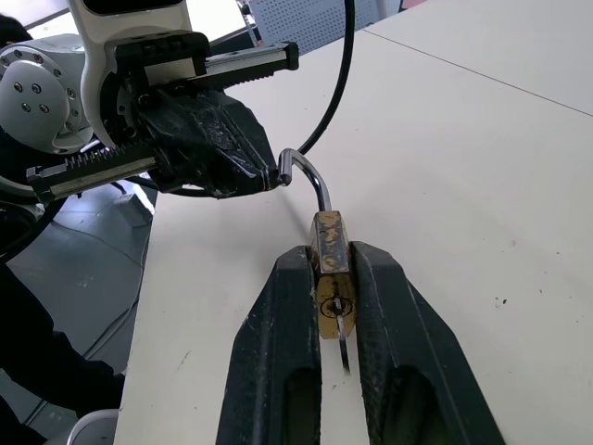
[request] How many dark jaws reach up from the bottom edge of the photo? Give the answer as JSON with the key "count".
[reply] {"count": 2}
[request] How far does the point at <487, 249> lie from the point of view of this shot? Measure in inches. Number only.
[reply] 8.0
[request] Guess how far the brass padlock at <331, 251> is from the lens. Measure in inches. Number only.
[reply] 3.6
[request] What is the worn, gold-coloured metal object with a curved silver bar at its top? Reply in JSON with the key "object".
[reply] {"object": "padlock"}
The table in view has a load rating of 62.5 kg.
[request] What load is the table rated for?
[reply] 62.5 kg
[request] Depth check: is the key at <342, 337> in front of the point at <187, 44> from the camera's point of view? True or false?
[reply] True
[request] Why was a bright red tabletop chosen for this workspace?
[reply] The tabletop isn't red; it's white.
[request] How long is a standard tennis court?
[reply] A standard tennis court is about 23.8 metres (78 feet) long.
